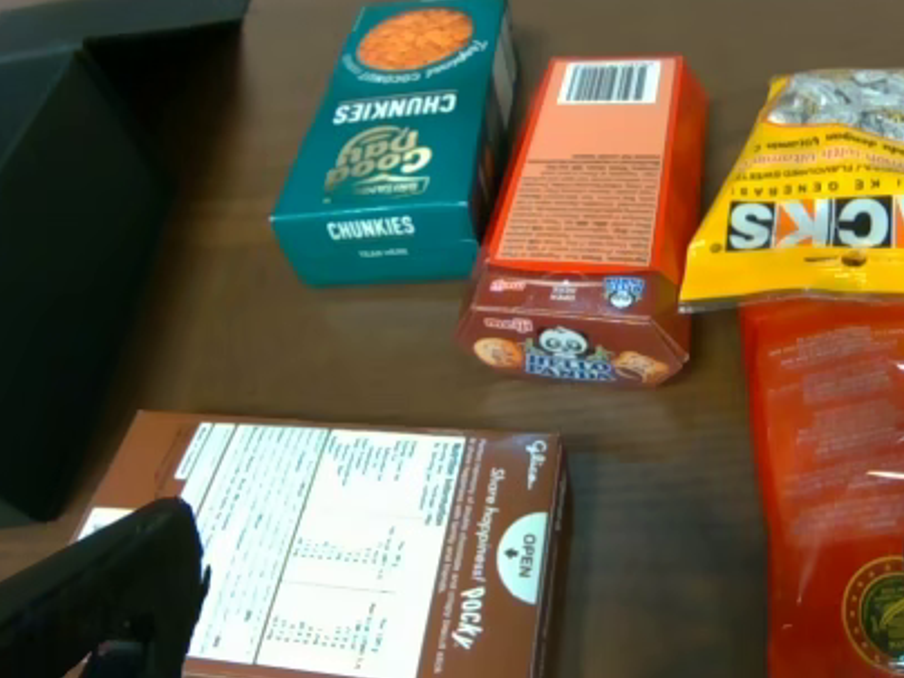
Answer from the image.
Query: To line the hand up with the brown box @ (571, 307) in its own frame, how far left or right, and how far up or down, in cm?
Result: right 0.9 centimeters, down 3.1 centimeters
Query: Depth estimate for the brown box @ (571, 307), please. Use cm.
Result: roughly 23.4 centimeters
